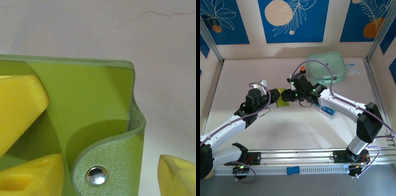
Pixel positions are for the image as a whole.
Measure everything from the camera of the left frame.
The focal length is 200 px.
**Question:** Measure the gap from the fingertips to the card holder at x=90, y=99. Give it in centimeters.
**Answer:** 3.3

